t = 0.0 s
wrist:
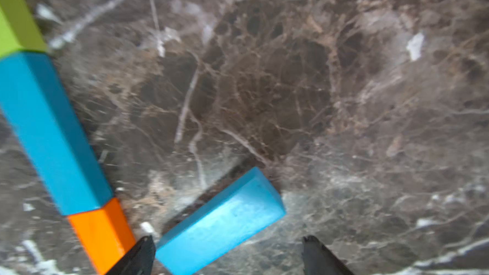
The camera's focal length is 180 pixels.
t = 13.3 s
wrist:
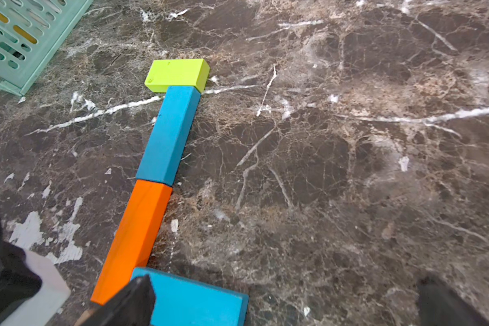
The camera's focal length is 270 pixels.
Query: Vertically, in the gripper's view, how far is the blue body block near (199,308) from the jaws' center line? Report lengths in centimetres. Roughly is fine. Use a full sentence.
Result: The gripper's vertical error to the blue body block near (199,308), expressed in its own frame, is 9 centimetres down.
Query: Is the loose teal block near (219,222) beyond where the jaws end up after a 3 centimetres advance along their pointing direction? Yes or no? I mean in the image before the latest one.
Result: No
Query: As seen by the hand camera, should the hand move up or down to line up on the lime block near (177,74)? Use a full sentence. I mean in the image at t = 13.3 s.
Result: To point right at the lime block near (177,74), the image-frame shift for the gripper is up.
